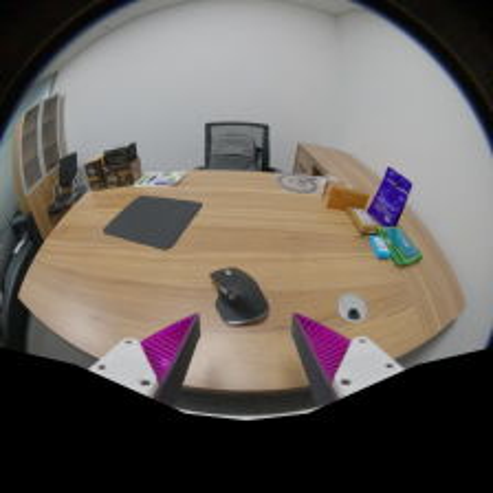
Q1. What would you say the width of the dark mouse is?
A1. around 7 cm

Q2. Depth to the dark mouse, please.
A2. around 29 cm

